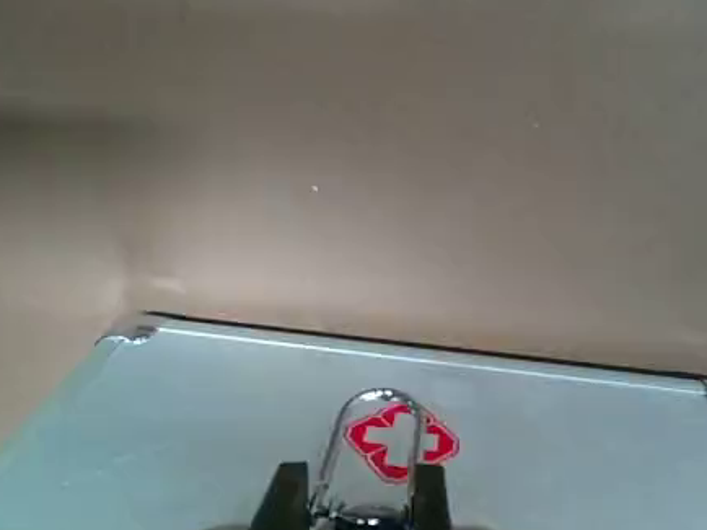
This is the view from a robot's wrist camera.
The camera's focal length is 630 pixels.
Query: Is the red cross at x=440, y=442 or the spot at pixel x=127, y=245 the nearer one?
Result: That would be the red cross at x=440, y=442.
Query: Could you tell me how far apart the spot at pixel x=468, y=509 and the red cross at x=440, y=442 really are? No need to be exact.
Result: It's about 3 centimeters.
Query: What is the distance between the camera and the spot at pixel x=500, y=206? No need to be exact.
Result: Looks like 21 centimeters.
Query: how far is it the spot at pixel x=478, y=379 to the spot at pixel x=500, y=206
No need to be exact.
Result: Around 6 centimeters, point to point.
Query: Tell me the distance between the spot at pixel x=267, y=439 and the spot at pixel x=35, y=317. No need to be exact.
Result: It's about 14 centimeters.
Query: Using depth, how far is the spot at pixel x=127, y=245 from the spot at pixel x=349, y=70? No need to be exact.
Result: Approximately 11 centimeters.
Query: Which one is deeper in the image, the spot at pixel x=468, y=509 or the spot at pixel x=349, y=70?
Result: The spot at pixel x=349, y=70 is the farther one.
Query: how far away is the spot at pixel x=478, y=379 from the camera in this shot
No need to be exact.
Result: It's roughly 22 centimeters from the lens.
